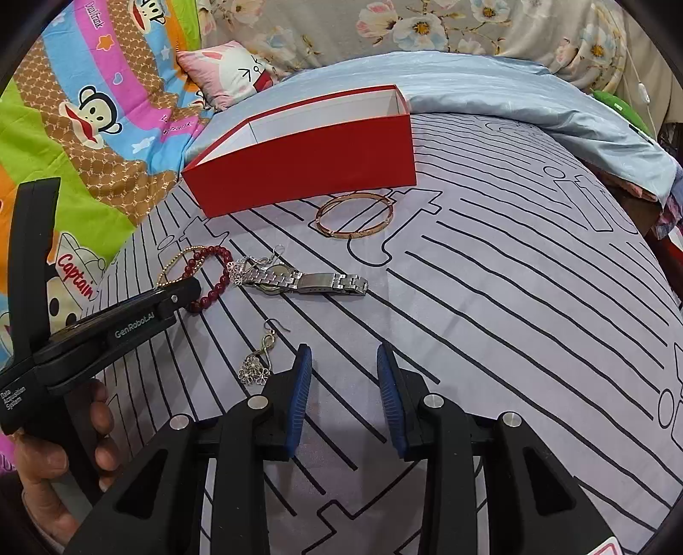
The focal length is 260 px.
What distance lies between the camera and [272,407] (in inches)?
2.97

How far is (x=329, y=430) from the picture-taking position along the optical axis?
111mm

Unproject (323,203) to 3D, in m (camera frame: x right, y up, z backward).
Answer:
(-0.017, 0.073, -0.223)

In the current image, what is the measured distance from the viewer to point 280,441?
64 mm

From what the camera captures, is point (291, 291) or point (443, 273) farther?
point (291, 291)

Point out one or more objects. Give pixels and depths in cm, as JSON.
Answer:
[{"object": "silver earring", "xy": [258, 363], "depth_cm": 14.0}, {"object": "watch", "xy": [307, 280], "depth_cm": 16.5}]

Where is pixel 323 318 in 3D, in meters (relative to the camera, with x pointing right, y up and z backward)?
(-0.011, -0.018, -0.152)

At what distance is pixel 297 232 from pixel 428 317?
12.3 cm

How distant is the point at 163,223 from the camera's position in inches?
11.93

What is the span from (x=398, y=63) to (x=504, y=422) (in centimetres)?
106.3

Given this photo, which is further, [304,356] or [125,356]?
[125,356]

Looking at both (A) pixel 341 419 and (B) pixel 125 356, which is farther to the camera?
(B) pixel 125 356

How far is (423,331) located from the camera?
132mm

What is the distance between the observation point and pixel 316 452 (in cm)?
10.5

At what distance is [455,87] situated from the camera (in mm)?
341

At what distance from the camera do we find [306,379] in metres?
0.11

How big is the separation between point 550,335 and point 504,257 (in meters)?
0.06

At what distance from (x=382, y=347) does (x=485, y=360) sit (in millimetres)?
53
